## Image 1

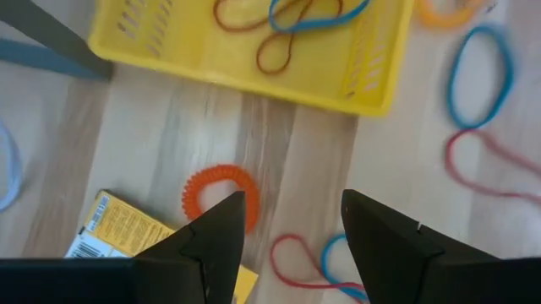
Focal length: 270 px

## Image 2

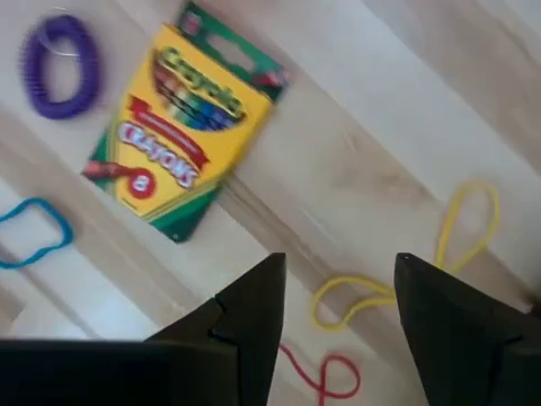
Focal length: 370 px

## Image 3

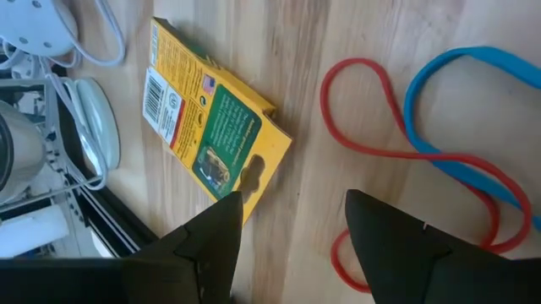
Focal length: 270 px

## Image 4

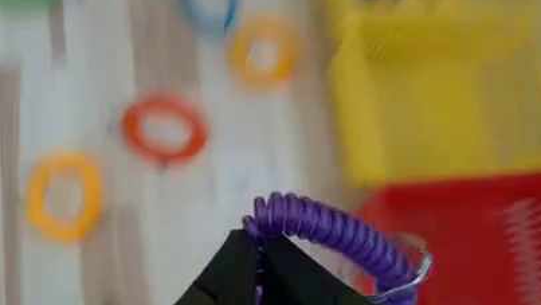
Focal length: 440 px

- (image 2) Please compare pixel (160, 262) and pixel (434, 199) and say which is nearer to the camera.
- Pixel (434, 199) is nearer the lens.
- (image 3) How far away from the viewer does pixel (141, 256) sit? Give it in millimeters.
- Pixel (141, 256) sits about 57 mm away.
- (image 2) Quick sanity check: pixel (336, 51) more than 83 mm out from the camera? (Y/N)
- Y
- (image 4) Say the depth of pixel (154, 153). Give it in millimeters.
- Pixel (154, 153) sits about 280 mm away.
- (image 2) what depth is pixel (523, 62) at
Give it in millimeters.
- It's 166 mm away.
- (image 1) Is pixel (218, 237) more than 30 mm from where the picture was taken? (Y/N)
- Y
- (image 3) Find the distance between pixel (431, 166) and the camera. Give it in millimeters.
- Somewhere near 93 mm.
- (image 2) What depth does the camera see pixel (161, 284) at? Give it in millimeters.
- The camera is 235 mm from pixel (161, 284).
